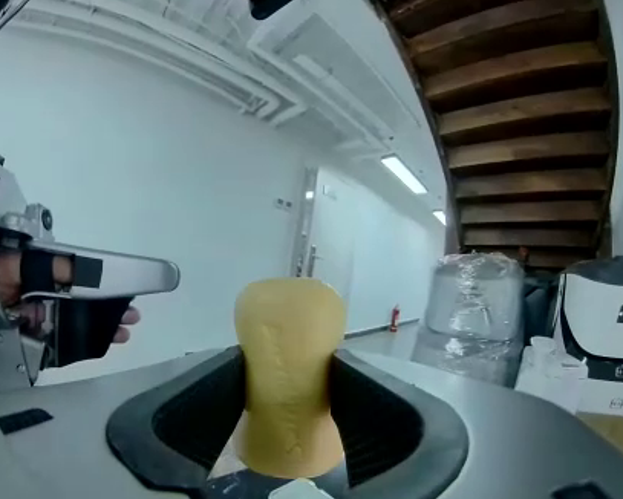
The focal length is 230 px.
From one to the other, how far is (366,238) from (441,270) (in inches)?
79.81

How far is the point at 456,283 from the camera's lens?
112.7cm

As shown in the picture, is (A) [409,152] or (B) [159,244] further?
(A) [409,152]

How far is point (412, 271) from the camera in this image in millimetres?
4460

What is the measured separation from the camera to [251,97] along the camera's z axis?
172.4cm

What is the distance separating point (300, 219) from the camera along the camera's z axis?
2379mm

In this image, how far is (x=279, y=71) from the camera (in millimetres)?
1548

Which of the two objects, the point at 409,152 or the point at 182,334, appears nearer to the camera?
the point at 182,334

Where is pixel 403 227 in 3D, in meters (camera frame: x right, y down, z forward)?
(1.648, -0.385, 4.049)

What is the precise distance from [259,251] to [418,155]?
2.353 meters

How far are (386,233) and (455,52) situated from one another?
2.775 metres

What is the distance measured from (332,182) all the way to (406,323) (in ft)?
10.790

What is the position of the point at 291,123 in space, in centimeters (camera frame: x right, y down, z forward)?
(-19.0, -133.4, 224.2)

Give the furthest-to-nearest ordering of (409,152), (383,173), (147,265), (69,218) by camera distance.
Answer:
(383,173) → (409,152) → (69,218) → (147,265)

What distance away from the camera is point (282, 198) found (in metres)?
2.212

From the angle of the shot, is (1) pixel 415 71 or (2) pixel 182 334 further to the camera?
(2) pixel 182 334

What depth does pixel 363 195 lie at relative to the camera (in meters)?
3.115

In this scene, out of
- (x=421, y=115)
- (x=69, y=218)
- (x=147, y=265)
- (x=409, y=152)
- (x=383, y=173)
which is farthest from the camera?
(x=383, y=173)

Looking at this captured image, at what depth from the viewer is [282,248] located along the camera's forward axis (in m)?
2.244

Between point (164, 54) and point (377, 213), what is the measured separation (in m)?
3.164

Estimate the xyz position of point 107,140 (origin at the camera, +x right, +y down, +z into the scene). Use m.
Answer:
(-1.373, -0.742, 1.130)

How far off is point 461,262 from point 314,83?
1603 millimetres

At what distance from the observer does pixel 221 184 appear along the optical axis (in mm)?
1767
